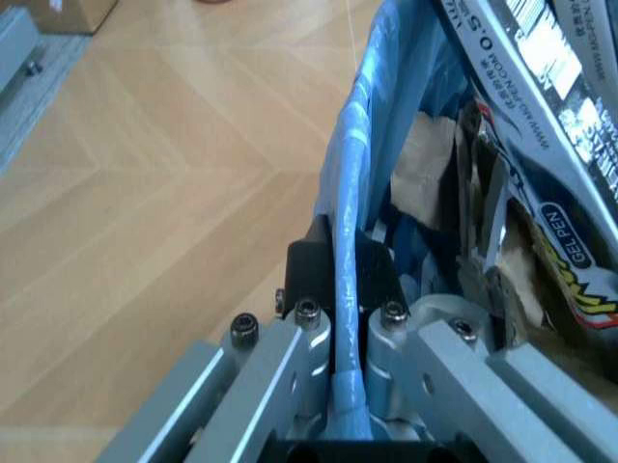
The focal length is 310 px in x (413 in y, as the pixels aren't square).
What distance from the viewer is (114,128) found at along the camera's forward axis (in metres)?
0.751

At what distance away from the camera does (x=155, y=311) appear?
0.530 metres

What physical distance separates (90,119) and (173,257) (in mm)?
424

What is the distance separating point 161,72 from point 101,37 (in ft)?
0.873

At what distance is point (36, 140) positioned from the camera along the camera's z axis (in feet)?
2.388

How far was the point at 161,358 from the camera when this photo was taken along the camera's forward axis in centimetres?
49.2

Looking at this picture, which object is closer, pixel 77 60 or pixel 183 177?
pixel 183 177

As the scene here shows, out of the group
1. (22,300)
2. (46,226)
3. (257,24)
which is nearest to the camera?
(22,300)

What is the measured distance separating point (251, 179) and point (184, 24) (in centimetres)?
58.9

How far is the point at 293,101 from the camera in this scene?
811 millimetres

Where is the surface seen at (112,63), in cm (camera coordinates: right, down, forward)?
(-55.9, -36.6, 88.3)

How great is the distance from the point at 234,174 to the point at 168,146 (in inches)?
6.95

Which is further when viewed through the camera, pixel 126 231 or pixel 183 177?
pixel 183 177

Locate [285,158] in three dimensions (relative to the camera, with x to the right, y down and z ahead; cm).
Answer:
(-5.2, -12.8, 71.0)

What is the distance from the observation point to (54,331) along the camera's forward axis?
0.511 meters

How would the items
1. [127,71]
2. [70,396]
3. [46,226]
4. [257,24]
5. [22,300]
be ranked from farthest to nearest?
1. [257,24]
2. [127,71]
3. [46,226]
4. [22,300]
5. [70,396]

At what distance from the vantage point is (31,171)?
2.234 ft

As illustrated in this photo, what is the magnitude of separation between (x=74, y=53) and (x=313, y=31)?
709 millimetres

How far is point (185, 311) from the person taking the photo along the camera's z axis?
53.1 centimetres

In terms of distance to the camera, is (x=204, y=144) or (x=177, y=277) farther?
(x=204, y=144)

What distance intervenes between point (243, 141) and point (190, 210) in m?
0.186

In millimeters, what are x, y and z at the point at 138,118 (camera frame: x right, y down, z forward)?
(-421, -216, 771)

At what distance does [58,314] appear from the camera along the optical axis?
0.525 meters
